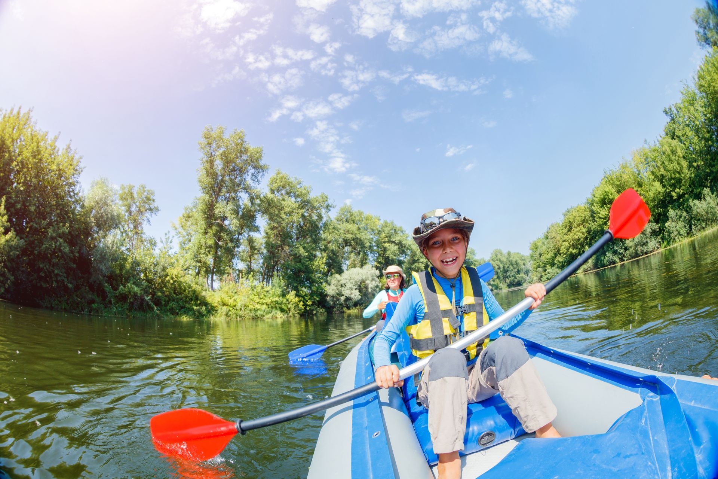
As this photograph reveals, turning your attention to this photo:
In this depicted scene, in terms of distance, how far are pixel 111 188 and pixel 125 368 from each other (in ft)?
58.2

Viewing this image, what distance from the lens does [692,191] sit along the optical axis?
23.6 metres

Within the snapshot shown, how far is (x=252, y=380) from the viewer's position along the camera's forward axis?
4.34 metres

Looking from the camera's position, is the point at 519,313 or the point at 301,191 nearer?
the point at 519,313

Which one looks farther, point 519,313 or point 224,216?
point 224,216

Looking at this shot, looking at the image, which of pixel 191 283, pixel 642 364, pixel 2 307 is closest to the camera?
pixel 642 364

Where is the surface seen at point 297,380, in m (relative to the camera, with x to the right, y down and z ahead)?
(-0.77, 1.78, 4.30)

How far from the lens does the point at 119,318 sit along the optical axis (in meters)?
13.9

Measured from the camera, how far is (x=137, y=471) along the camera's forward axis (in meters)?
2.18

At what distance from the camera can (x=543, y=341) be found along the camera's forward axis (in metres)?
5.18

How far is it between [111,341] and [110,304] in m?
11.1

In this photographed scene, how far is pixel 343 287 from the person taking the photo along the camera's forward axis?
2489 centimetres

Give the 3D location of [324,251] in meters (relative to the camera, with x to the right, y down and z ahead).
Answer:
(-2.95, 1.01, 29.41)

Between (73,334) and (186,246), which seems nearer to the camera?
(73,334)

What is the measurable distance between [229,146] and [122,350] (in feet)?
54.0

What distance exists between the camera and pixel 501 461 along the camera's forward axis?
1.30m

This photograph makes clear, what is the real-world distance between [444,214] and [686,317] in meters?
4.70

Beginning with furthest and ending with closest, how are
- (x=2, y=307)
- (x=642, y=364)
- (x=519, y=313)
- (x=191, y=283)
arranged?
(x=191, y=283)
(x=2, y=307)
(x=642, y=364)
(x=519, y=313)

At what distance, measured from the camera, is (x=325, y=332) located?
34.1ft

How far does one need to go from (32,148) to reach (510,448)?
20.0 meters

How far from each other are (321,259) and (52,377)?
22657 mm

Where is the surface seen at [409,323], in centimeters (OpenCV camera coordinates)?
(31, 51, 208)

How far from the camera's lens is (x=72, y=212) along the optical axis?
15.7 m
